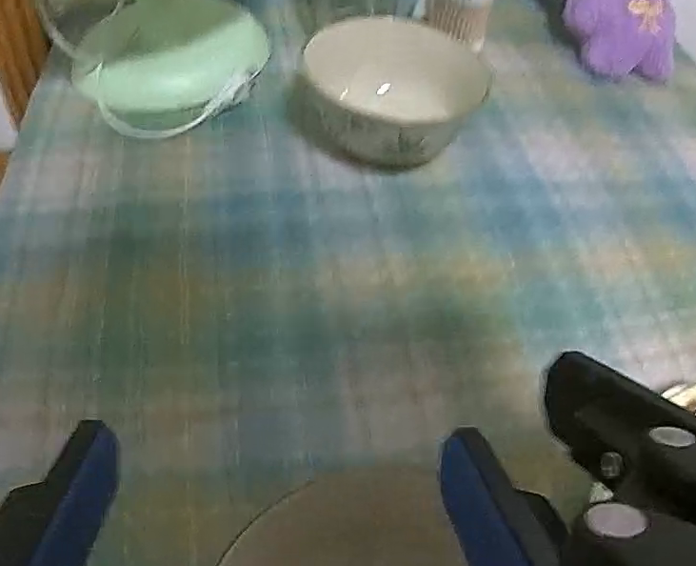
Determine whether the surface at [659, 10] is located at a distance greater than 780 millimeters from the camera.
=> No
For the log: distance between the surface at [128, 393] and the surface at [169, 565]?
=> 93 millimeters
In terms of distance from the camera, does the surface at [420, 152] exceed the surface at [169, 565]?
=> Yes
